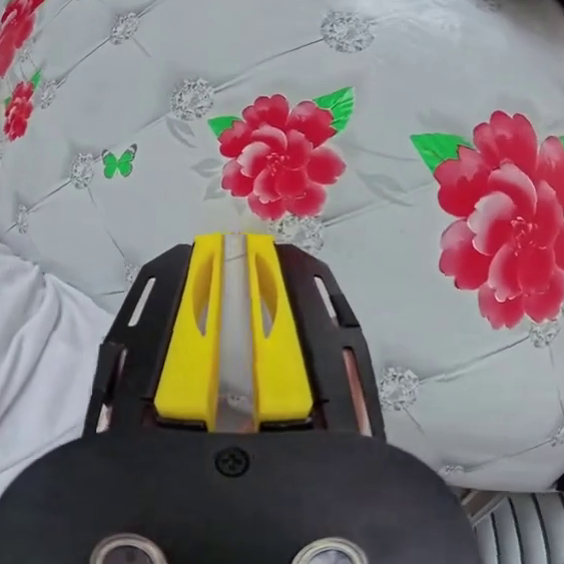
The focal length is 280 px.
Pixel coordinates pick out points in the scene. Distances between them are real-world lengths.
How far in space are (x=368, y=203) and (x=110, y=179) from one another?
18.9 cm

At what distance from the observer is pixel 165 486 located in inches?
1.66

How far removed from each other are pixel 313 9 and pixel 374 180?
12.9 centimetres

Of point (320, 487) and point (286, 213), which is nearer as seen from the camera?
point (320, 487)

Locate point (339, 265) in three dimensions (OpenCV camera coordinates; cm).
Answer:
(3.5, -0.9, 17.4)

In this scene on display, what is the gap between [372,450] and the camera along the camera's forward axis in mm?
54

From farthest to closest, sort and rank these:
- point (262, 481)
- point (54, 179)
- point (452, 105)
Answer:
1. point (54, 179)
2. point (452, 105)
3. point (262, 481)

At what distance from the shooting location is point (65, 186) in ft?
0.620

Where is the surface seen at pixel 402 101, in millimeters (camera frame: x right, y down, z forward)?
(80, -106, 145)

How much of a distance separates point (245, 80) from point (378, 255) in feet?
0.468

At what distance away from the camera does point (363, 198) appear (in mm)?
162

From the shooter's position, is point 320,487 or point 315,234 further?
point 315,234

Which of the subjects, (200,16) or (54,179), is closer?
(200,16)

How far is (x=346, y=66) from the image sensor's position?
144 millimetres

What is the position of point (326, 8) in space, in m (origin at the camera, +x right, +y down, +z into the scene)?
(0.042, -0.182, 0.134)

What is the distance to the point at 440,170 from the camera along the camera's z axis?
15.0 cm

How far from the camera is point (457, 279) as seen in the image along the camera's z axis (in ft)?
0.529

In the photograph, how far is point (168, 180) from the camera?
0.175 m

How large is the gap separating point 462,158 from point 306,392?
16.3 centimetres

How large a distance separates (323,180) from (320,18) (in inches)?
4.60

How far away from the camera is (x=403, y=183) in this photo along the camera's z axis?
15.6cm

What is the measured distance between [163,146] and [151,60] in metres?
0.073

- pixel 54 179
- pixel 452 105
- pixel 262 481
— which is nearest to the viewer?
pixel 262 481
